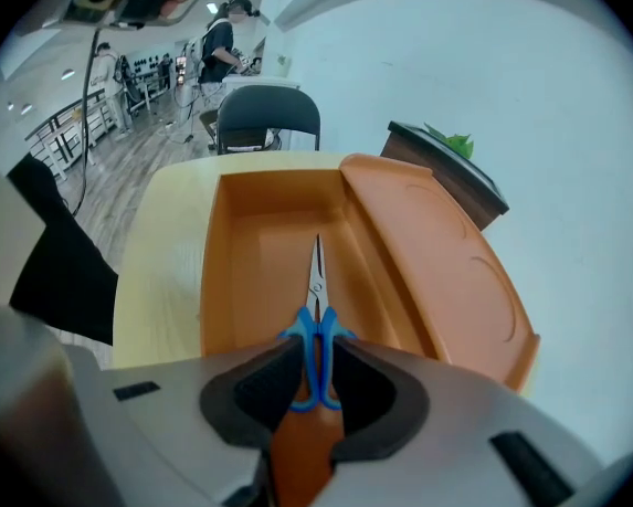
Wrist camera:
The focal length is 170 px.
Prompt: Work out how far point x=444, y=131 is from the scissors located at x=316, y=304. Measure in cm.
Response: About 52.9 cm.

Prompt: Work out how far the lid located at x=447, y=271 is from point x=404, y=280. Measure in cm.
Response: About 4.4 cm.

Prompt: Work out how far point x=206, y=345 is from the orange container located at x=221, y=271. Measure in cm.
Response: About 6.1 cm.

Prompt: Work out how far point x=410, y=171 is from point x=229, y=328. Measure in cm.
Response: About 25.1 cm.

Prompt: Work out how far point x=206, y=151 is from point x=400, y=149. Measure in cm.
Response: About 219.4 cm.

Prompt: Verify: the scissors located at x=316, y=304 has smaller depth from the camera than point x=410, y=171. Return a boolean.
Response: True

